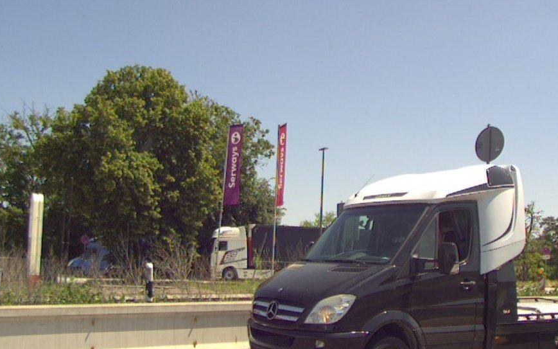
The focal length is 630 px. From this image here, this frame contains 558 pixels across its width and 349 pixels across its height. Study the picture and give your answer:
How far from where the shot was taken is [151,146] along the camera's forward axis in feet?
104

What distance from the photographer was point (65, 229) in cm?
4938

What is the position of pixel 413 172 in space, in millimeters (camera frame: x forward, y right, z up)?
(9245, 1942, 14)

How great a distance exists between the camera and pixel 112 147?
28953mm

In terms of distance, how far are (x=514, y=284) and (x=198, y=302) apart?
4.30m

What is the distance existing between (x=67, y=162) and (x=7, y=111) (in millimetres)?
17821

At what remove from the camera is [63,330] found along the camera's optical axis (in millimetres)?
8051

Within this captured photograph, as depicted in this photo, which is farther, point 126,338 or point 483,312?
point 126,338

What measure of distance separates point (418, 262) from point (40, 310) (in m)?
4.75

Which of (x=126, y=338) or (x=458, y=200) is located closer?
(x=458, y=200)

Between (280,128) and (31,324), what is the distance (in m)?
25.9

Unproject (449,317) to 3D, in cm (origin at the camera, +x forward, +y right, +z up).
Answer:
(725, 198, -159)

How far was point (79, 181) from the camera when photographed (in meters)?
31.8

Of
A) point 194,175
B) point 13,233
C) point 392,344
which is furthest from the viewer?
point 13,233

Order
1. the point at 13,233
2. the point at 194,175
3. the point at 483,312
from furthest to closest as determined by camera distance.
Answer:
the point at 13,233
the point at 194,175
the point at 483,312

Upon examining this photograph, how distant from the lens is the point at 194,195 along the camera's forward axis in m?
31.5

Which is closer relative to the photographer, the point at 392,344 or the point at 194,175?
the point at 392,344

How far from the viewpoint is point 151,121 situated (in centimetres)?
3139

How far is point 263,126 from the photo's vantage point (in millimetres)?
52694

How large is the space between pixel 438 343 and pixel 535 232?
6.67 ft

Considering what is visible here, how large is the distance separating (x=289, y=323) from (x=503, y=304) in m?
2.64

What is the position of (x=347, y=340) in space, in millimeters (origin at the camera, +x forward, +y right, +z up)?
(6807, 751, -1752)

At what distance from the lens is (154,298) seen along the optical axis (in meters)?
8.71
